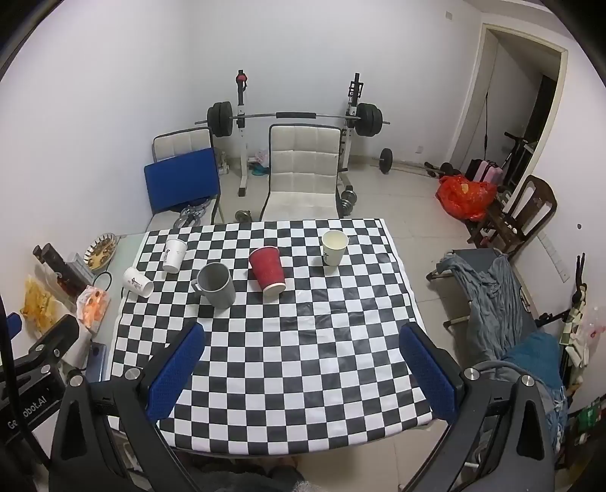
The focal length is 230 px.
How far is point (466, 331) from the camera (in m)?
1.29
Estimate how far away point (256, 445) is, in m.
0.38
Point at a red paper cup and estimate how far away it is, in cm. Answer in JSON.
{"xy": [264, 260], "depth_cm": 60.1}
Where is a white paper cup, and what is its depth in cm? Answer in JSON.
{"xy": [133, 279], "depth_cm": 55.3}
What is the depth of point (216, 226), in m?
0.78
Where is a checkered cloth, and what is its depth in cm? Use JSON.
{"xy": [308, 369], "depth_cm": 50.3}
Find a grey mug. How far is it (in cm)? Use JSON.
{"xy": [213, 282], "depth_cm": 57.9}
